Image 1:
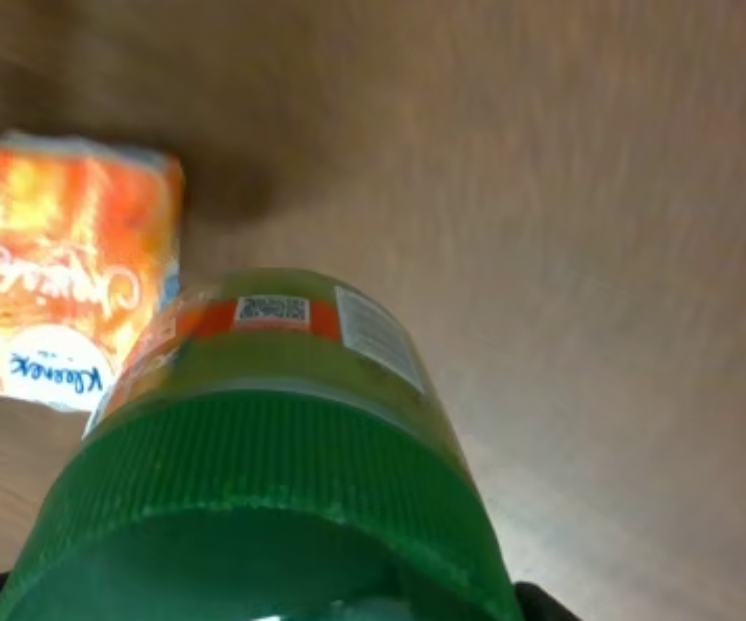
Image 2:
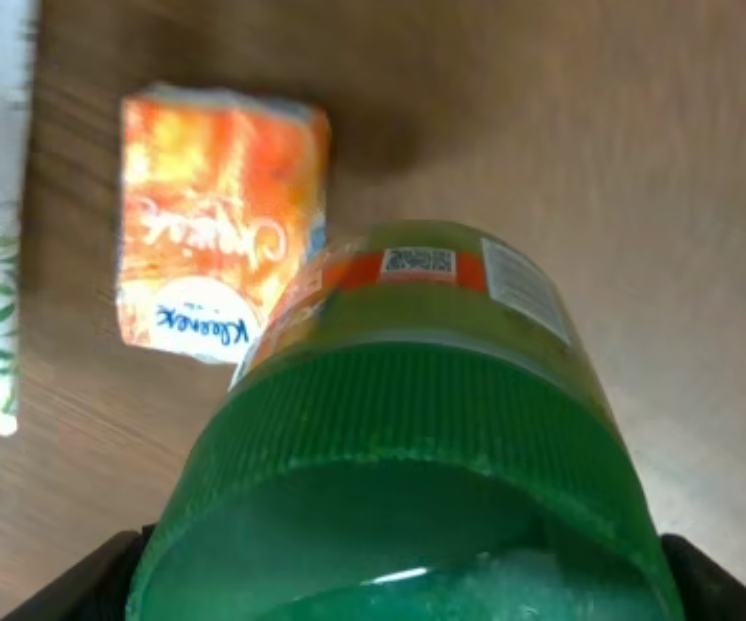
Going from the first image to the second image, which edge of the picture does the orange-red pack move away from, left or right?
Left.
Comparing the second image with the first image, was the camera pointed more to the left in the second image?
Yes.
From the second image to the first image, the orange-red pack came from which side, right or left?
Right.
